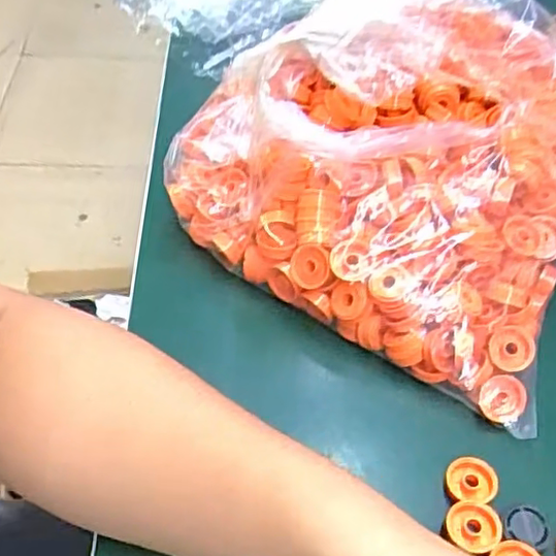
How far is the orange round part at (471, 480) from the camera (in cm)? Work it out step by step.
Opposite edges: (444, 480), (498, 480)
Actual size ≈ 2.9 cm
Apparent size = 498 - 444 = 54 px
Focal length ≈ 650 px
Depth = focal length × actual size / apparent size = 650 × 2.9 / 54 = 34.9 cm
